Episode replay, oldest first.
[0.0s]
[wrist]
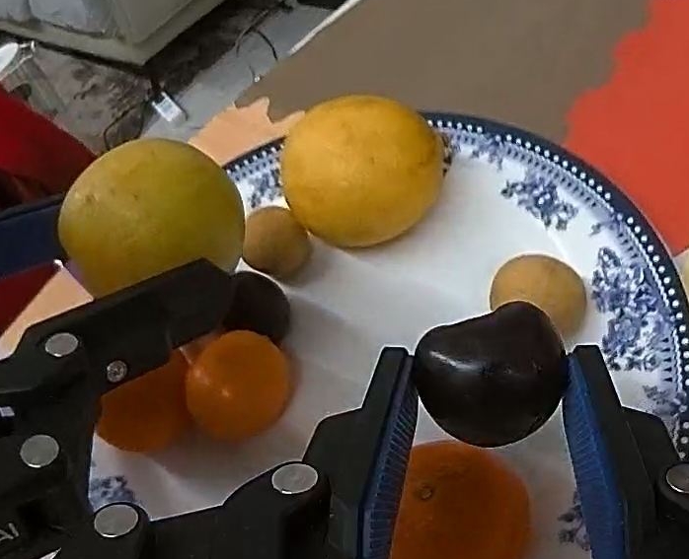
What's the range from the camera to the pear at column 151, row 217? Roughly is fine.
about 14 cm

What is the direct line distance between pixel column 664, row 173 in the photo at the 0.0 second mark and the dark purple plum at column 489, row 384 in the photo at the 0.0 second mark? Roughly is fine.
about 14 cm

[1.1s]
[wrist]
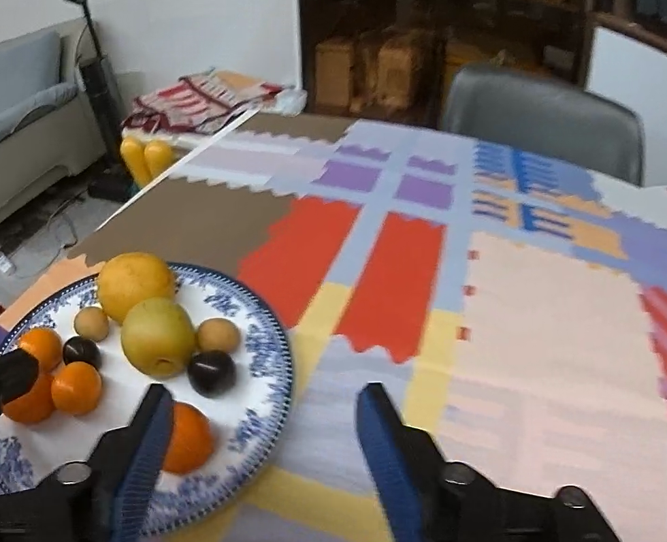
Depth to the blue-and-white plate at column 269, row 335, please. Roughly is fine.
about 26 cm

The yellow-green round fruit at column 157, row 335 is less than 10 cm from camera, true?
no

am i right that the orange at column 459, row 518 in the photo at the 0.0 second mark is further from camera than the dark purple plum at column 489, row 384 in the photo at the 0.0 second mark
yes

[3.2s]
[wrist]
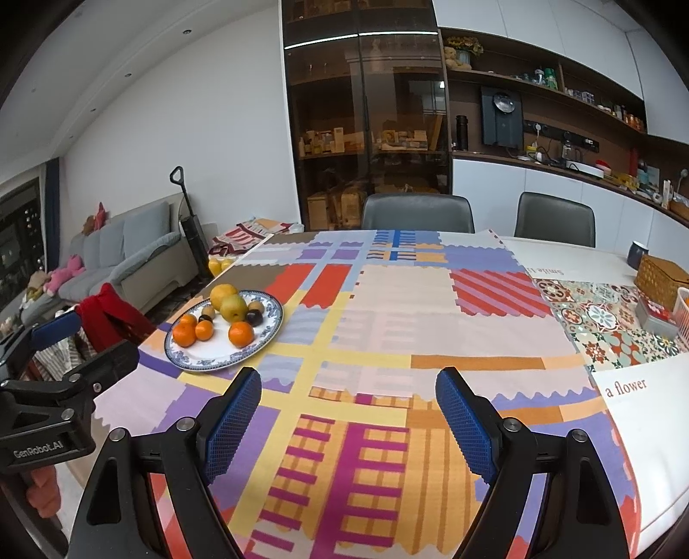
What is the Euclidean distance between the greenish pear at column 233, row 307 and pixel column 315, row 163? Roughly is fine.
about 124 cm

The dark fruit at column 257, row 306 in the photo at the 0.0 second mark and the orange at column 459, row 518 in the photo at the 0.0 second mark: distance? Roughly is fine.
about 10 cm

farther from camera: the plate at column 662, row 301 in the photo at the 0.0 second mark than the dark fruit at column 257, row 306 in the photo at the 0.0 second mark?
no

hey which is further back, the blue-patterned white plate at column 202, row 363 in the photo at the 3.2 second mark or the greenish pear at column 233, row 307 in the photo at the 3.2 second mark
the greenish pear

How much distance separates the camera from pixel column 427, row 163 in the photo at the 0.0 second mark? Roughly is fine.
about 19 cm

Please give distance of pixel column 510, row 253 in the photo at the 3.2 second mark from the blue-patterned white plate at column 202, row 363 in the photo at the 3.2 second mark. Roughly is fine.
about 71 cm

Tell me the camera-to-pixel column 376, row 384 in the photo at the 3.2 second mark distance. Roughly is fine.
about 30 cm

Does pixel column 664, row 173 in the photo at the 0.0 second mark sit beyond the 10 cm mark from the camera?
yes

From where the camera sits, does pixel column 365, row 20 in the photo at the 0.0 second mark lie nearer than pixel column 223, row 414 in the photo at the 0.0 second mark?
no

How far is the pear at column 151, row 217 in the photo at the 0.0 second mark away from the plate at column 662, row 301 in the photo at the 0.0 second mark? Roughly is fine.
about 14 cm

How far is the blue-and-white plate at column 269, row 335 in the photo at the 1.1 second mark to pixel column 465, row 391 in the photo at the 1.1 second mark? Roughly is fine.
about 13 cm

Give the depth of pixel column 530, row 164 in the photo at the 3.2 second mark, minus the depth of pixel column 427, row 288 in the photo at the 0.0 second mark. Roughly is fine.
74 cm

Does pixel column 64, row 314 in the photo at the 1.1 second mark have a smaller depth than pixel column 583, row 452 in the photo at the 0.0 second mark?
no

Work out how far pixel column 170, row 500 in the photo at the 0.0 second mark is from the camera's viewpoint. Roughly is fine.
about 18 cm

